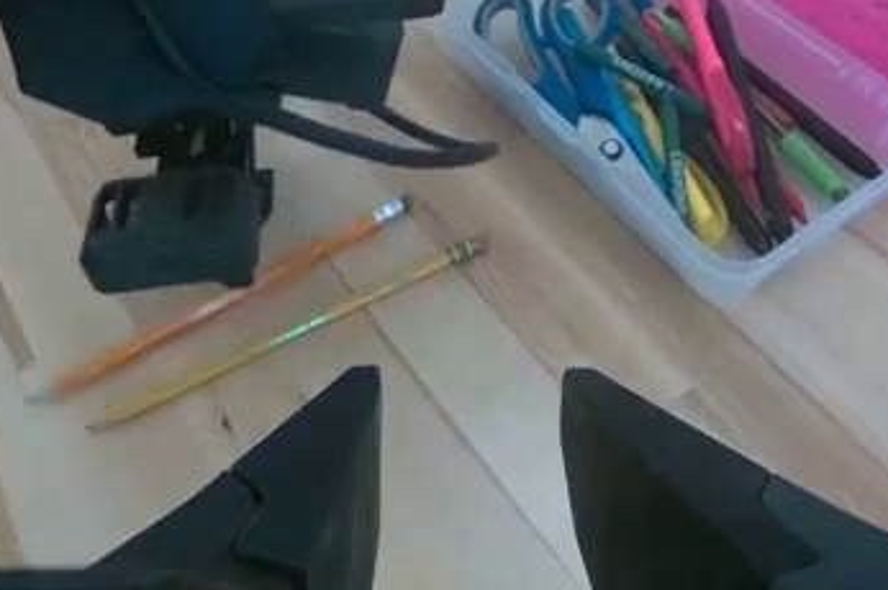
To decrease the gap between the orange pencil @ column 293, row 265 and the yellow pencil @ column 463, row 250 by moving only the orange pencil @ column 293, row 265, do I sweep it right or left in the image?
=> Right.
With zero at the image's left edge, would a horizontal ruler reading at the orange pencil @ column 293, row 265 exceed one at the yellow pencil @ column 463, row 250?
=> No.
